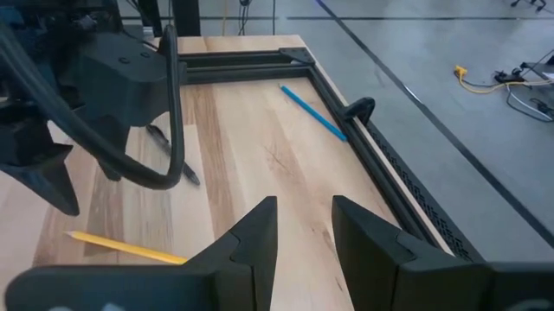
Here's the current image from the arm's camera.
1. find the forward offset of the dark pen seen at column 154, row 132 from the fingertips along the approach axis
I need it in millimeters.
About 294 mm.
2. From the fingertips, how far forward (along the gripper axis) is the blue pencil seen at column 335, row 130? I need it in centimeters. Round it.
About 35 cm.
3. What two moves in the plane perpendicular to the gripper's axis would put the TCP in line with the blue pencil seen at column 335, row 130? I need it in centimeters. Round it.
8 cm right / 6 cm down.
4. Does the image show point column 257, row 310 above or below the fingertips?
Below.
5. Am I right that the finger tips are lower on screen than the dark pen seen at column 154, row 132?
Yes.
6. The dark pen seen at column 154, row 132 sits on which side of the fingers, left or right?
Left.
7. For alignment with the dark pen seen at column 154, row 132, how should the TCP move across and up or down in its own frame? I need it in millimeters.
188 mm left / 53 mm down.
